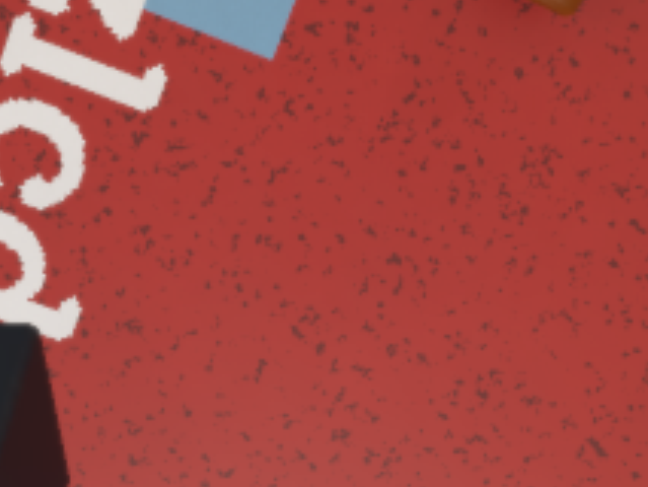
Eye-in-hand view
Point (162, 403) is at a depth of 0.202 meters.
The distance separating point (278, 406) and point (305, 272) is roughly 0.023 meters.
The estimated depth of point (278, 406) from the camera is 0.202 meters.
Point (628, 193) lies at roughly 0.194 meters from the camera.
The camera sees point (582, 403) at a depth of 0.202 meters.
